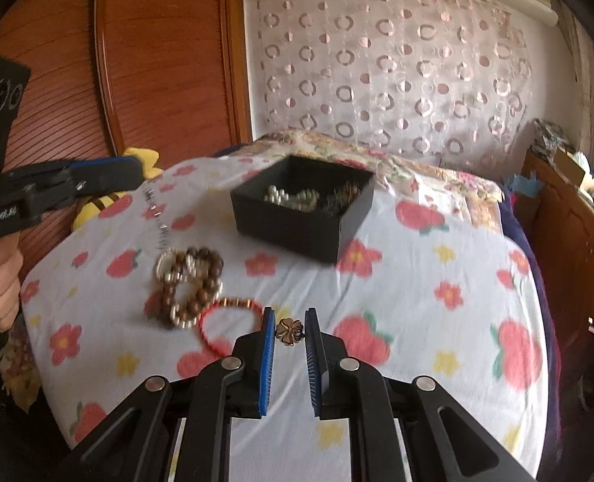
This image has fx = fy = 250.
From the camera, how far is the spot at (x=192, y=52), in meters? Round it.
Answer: 0.83 m
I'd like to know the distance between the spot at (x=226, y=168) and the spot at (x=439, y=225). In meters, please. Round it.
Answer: 0.38 m
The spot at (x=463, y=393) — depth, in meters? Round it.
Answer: 0.13 m
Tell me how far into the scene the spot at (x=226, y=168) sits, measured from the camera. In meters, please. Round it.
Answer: 0.45 m
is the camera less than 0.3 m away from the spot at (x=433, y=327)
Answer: yep
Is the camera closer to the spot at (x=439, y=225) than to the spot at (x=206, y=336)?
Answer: nope
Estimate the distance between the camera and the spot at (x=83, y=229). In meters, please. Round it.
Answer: 0.32 m
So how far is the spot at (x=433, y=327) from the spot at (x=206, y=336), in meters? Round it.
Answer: 0.20 m
